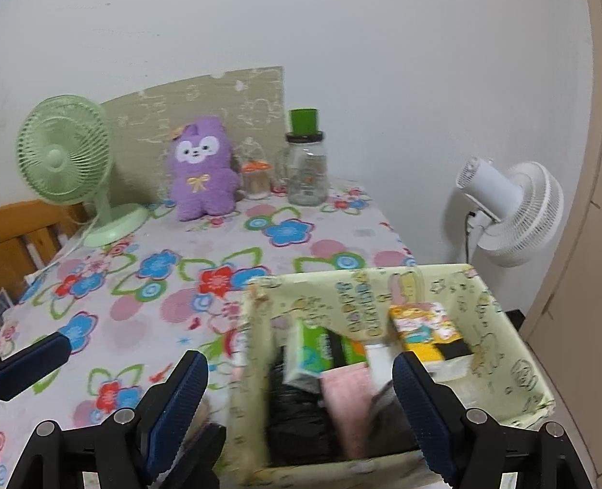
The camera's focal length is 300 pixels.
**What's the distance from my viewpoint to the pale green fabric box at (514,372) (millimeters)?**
153

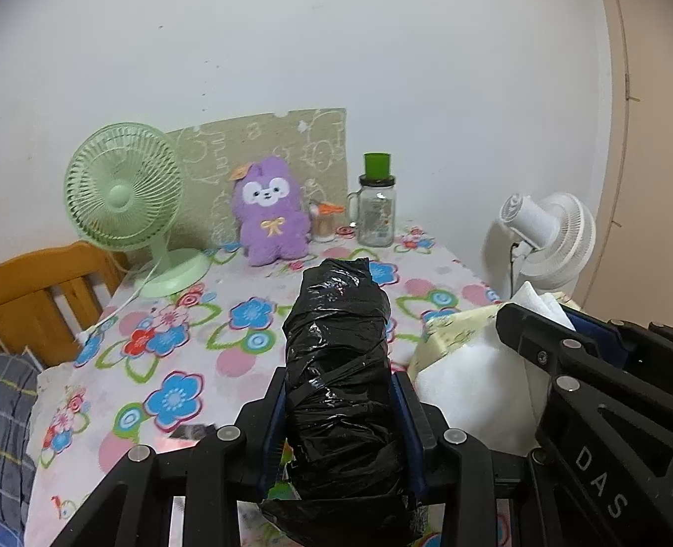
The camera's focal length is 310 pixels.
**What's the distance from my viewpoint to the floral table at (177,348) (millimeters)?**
387

